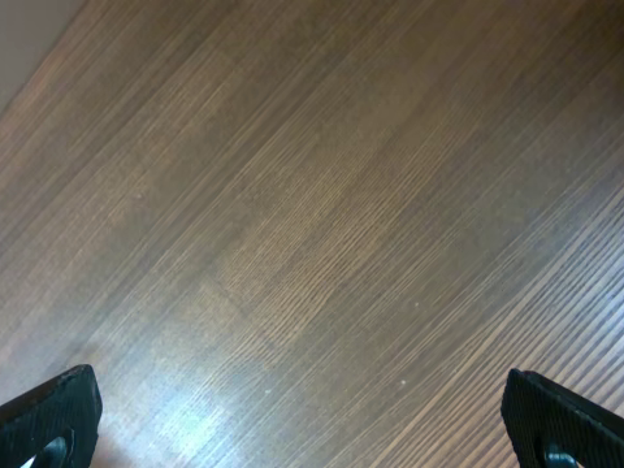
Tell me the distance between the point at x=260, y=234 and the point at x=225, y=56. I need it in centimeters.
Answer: Around 17.6 cm, point to point.
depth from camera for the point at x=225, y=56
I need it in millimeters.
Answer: About 405 mm.
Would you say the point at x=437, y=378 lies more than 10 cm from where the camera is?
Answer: Yep
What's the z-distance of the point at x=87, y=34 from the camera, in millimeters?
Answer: I'd say 430 mm.
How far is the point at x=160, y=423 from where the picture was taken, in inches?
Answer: It's roughly 15.4 in from the lens.
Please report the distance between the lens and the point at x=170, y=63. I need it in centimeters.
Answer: Estimated at 41.3 cm.
